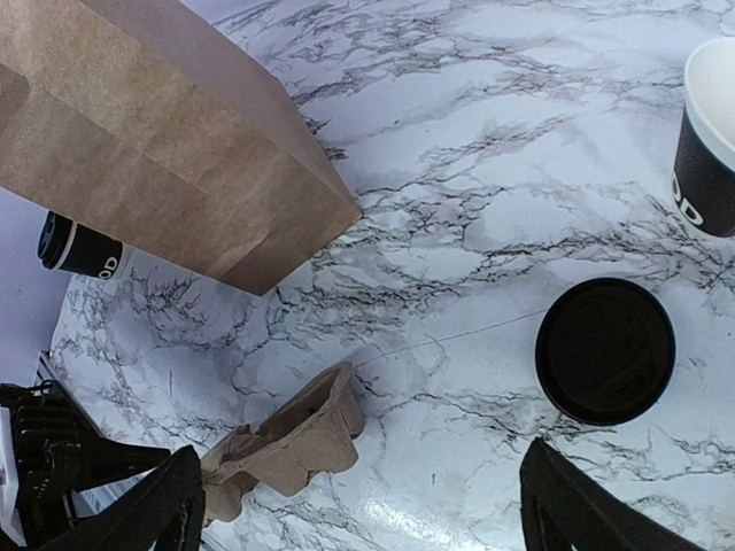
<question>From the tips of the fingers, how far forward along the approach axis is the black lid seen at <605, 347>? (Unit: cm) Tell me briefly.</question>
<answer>9 centimetres along the approach axis.</answer>
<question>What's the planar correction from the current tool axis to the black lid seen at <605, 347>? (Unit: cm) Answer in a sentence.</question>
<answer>You'd move 14 centimetres to the right and 3 centimetres down.</answer>
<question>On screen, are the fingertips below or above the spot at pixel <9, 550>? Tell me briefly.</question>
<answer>In the image, the fingertips are above the spot at pixel <9, 550>.</answer>
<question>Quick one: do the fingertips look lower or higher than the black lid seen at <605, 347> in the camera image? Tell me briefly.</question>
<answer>In the camera image, the fingertips appear lower than the black lid seen at <605, 347>.</answer>
